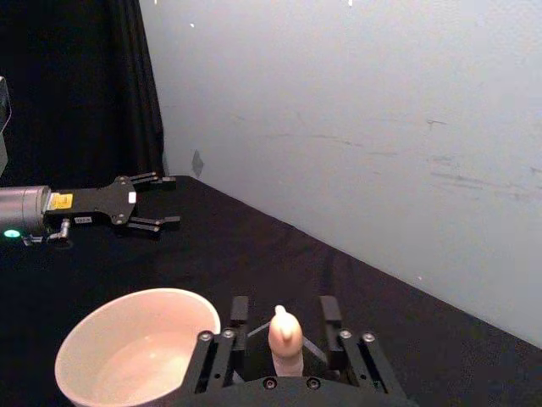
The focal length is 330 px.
Q1. The point at (293, 299) — depth? Use m.
A1. The depth is 0.432 m.

Q2. distance the point at (73, 384) and the point at (121, 324)
Use m.
A2. Around 0.076 m.

Q3. What's farther from the viewpoint: the point at (430, 79) or the point at (73, 384)?
A3. The point at (430, 79) lies farther out.

Q4. Does the point at (241, 191) appear closer to the camera than the point at (121, 324) in this picture?
A4. no

Q5. So which is further, the point at (185, 138) or the point at (395, 337)?
A5. My answer is the point at (185, 138).

Q6. how far away is the point at (430, 79) from the point at (395, 337)
Use m.
A6. Looks like 0.290 m.

